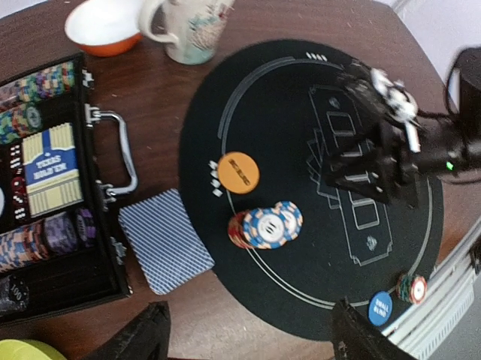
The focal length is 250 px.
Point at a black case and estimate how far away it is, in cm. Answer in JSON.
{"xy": [87, 277], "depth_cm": 21.2}
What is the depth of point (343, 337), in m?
0.075
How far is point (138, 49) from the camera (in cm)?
30.2
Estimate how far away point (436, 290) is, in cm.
34.3
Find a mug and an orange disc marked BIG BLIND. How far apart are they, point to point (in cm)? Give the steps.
Mug: pixel (194, 22), depth ≈ 24.0 cm
Orange disc marked BIG BLIND: pixel (237, 169), depth ≈ 28.9 cm
Offset across the image ≈ 17.2 cm
Depth offset = 28.9 - 24.0 = 4.9 cm
Total distance = √(offset across the image² + depth offset²) = √(17.2² + 4.9²) = 17.9 cm
